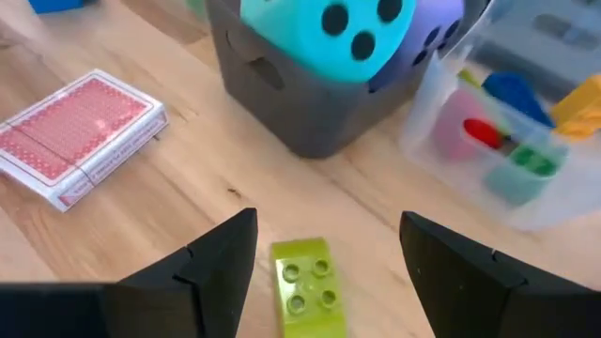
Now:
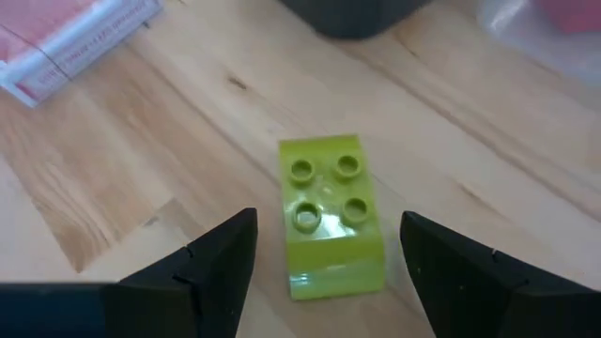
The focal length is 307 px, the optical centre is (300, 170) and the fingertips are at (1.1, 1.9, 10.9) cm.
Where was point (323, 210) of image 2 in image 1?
[308, 300]
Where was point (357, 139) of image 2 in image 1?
[324, 242]
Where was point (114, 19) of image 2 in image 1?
[135, 138]
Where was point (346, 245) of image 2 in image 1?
[323, 325]
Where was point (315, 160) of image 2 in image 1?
[301, 264]
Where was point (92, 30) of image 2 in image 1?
[119, 149]
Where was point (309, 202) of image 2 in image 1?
[298, 294]
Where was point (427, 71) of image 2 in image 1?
[370, 186]
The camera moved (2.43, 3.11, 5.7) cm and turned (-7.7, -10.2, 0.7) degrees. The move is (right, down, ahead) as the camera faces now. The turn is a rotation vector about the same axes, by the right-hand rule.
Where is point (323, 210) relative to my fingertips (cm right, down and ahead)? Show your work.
In image 1: (308, 300)
Lens distortion: small
Without the rotation = (308, 300) rotated by (7.7, 10.2, -0.7) degrees = (363, 255)
Disparity in y = 255 - 210 = 45 px
Pixels from centre = 255 - 170 = 85 px
Depth = (focal length * move down - pixels from centre * move ahead) / disparity = (307 * 3.11 - 85 * 5.7) / 45 = (954.77 - 484.5) / 45 = 470.27 / 45 = 10.5 cm
Right of the camera = (x - centre x) * depth / focal length = (323 - 300) * 10.5 / 307 = 0.8 cm
Down from the camera = (y - centre y) * depth / focal length = (210 - 170) * 10.5 / 307 = 1.4 cm
Offset = (right, down, depth) - fingertips = (0.8, 1.4, 10.5) - (1.1, 1.9, 10.9) = (-0.3, -0.5, -0.4) cm
Would the fingertips close on that exact spot? yes
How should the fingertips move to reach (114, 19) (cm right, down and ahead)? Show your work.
In image 1: (135, 138)
Lens distortion: small
Without the rotation = (135, 138) rotated by (7.7, 10.2, -0.7) degrees = (197, 101)
Disparity in x = 197 - 114 = 83 px
Pixels from centre = 197 - 300 = -103 px
Depth = (focal length * move right - pixels from centre * move ahead) / disparity = (307 * 2.43 - (-103) * 5.7) / 83 = (746.01 - (-587.1)) / 83 = 1333.11 / 83 = 16.1 cm
Right of the camera ≈ -10.0 cm
Down from the camera ≈ -8.1 cm
Offset = (right, down, depth) - fingertips = (-10.0, -8.1, 16.1) - (1.1, 1.9, 10.9) = (-11.1, -10.0, 5.2) cm
Would the fingertips close on that exact spot? no
